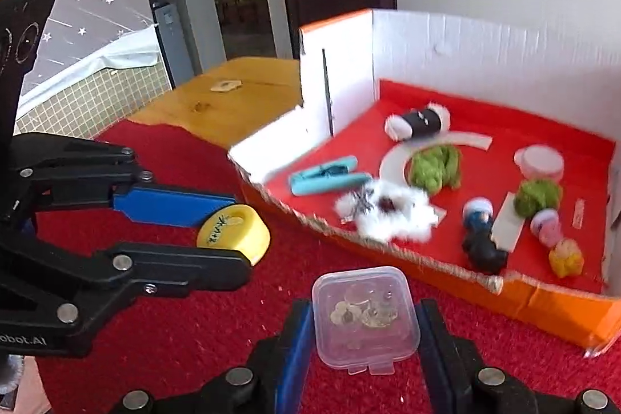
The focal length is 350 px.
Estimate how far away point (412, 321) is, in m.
0.11
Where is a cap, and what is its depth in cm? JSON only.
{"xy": [234, 229], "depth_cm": 13.4}
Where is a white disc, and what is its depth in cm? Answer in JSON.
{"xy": [540, 160], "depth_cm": 26.9}
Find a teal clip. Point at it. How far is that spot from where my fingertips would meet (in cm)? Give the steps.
Where the fingertips would meet: pixel (365, 316), depth: about 12.9 cm
Teal clip: pixel (328, 178), depth: about 25.8 cm
Ahead = object depth - fingertip depth = 25.8 - 12.9 = 12.9 cm
Right of the fingertips: about -2.6 cm
Down from the fingertips: about -6.7 cm
Total distance = sqrt(ahead^2 + right^2 + down^2) = sqrt(12.9^2 + (-2.6)^2 + (-6.7)^2) = 14.8 cm
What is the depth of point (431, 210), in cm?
22.6
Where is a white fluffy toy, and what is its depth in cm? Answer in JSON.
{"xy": [394, 212], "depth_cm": 22.4}
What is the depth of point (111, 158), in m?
0.14
